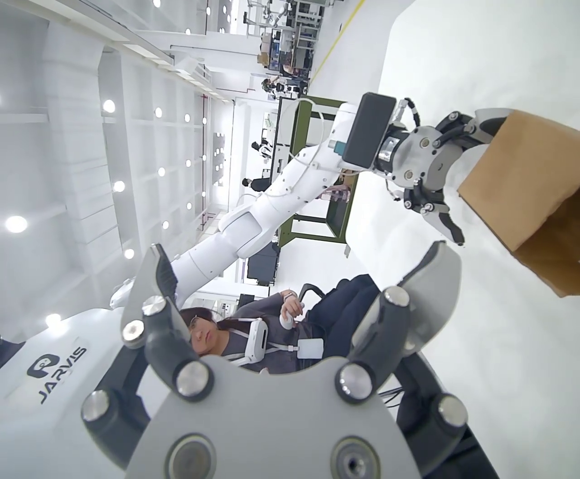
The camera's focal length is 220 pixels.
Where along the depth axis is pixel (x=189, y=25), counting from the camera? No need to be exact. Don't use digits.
five hundred forty-nine centimetres
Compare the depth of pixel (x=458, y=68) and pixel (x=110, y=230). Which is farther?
pixel (x=110, y=230)
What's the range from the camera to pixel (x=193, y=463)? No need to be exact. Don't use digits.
four centimetres
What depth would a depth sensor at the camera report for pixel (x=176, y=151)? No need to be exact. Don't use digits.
six hundred nineteen centimetres
